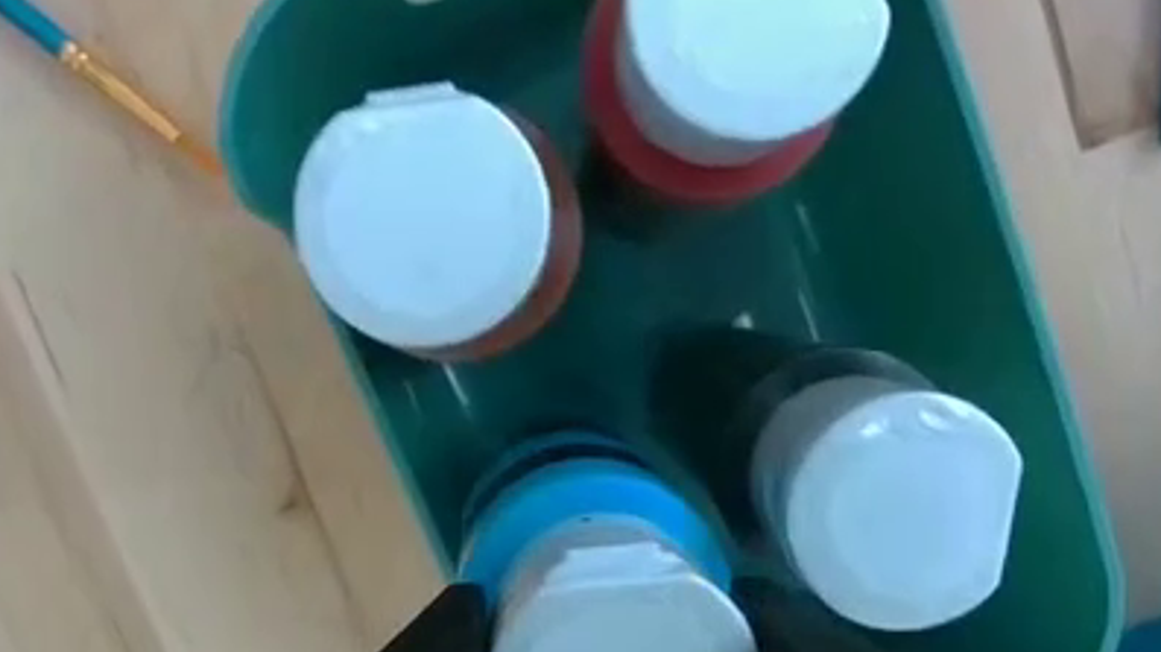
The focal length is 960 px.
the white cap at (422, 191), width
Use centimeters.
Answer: 2.7
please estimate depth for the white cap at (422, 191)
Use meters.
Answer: 0.098
